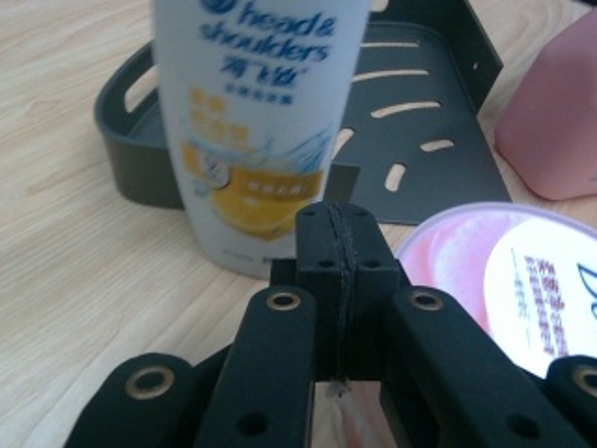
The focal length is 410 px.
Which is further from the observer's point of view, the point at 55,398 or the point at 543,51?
the point at 543,51

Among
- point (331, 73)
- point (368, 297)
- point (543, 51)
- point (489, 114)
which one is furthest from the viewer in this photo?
point (489, 114)

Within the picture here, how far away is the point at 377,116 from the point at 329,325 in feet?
0.698

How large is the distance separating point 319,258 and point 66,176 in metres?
0.178

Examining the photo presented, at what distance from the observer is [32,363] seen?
15.1 centimetres

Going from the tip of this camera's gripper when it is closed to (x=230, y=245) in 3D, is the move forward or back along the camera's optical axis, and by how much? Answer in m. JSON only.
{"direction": "forward", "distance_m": 0.055}

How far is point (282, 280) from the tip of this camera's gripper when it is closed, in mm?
26

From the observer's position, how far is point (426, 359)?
61 millimetres

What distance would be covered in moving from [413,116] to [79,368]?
0.782 ft

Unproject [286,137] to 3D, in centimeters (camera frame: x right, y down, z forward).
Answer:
(-0.4, -2.6, 12.0)

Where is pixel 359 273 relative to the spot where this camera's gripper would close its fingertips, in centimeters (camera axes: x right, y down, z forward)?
(0.4, 0.2, -3.3)

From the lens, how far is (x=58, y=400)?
145 millimetres

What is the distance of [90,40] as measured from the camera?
11.30 inches

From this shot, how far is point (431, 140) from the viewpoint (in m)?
0.259

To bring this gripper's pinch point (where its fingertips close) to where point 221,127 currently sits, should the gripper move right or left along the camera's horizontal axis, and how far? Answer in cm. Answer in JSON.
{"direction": "left", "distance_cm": 3.1}

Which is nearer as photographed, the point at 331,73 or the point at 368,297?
the point at 368,297

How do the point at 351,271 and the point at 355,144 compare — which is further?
the point at 355,144

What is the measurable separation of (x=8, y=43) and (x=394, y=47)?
284 millimetres

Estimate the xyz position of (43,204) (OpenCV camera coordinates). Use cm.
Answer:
(-12.5, -1.0, 19.6)

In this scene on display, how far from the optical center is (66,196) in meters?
0.200

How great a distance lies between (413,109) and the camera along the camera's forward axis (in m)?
0.279

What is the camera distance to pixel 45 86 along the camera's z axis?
9.84 inches

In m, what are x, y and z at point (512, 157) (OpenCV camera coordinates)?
(0.131, -0.041, 0.248)

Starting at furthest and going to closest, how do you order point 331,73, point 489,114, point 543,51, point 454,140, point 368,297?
point 489,114, point 454,140, point 543,51, point 331,73, point 368,297

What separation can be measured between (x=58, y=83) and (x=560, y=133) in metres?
0.295

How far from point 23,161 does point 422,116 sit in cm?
24.1

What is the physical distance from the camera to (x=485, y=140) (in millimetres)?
265
